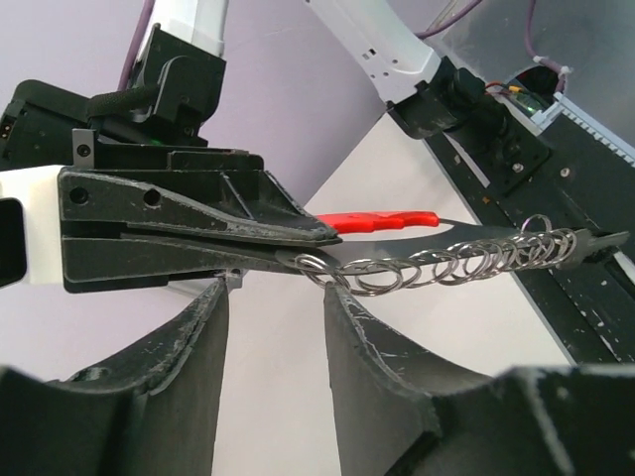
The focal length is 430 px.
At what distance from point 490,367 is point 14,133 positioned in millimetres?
477

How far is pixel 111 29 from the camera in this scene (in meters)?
0.664

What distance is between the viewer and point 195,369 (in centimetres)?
8.5

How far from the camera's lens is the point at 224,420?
87.0cm

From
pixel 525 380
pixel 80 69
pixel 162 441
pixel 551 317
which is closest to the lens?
pixel 525 380

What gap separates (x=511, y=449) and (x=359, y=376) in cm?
4.7

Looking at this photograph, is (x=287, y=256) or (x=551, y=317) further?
(x=551, y=317)

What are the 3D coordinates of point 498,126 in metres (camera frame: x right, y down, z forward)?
(0.221, -0.137, 0.544)

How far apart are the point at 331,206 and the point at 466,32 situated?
369mm

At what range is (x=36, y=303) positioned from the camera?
0.832 metres

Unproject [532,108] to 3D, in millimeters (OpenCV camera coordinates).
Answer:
(262, -159, 547)

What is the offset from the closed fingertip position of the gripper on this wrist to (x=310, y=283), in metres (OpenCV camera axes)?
(-0.001, 0.067, 0.657)

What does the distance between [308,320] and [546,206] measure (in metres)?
0.428

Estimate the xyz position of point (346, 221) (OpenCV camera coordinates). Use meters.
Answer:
(0.015, -0.009, 0.233)

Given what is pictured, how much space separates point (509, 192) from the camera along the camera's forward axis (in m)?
0.528

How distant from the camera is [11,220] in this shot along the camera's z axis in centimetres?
18.0

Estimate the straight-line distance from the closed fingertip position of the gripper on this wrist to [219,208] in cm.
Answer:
7.2

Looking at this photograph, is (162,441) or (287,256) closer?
(162,441)

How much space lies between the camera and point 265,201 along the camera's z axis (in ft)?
0.711

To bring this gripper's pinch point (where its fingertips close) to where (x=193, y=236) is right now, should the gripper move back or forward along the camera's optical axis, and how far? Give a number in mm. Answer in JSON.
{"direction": "forward", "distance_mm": 33}

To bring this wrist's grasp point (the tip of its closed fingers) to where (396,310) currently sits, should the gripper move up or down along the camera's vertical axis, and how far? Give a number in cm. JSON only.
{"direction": "down", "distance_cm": 8.4}

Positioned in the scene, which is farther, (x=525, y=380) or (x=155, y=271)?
(x=155, y=271)

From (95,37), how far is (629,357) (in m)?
0.810

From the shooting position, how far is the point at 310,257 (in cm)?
16.6

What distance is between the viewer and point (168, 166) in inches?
8.16

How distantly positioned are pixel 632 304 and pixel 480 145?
250mm

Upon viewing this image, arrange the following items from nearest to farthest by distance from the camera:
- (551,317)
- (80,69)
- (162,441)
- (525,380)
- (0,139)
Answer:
(525,380) → (162,441) → (0,139) → (551,317) → (80,69)
